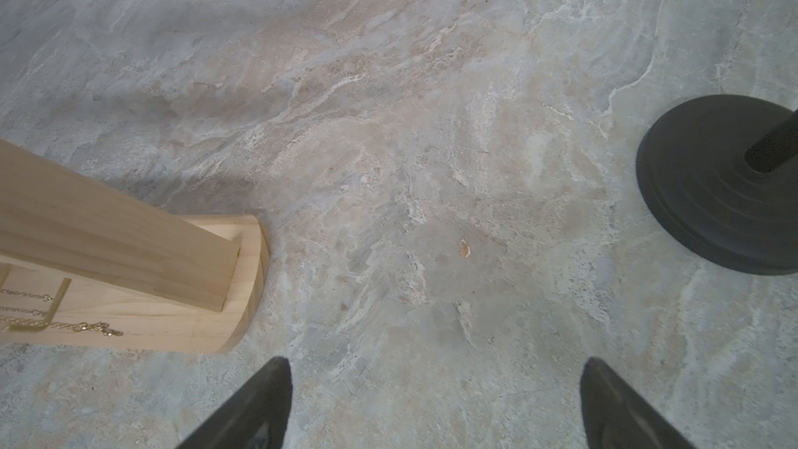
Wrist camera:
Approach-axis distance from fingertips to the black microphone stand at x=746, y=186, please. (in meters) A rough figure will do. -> 0.11
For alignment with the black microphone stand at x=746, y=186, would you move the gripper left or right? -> right
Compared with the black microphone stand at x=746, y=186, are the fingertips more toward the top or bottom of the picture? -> bottom
